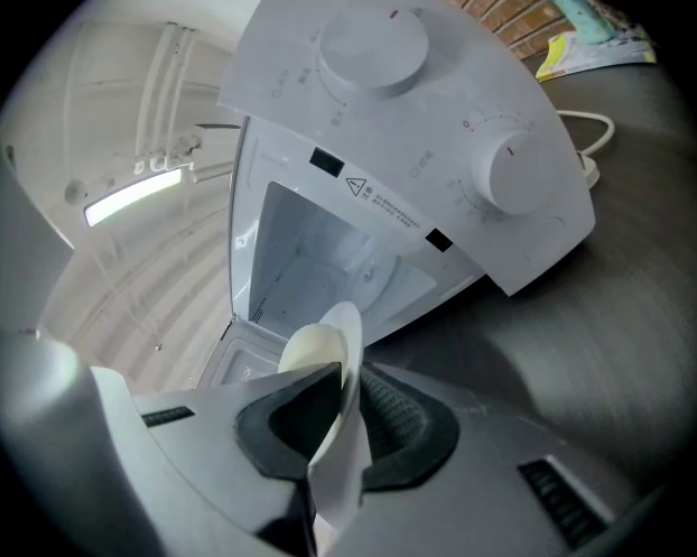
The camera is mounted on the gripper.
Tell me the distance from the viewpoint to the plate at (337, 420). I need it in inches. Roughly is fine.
I'd say 4 in.
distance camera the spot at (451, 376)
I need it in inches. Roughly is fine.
The depth is 5 in.
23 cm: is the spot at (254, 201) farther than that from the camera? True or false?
false
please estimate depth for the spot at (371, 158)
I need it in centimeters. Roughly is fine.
Roughly 7 cm.
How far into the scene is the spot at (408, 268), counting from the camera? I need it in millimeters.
Looks like 214 mm.
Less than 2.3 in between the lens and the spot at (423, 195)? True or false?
false
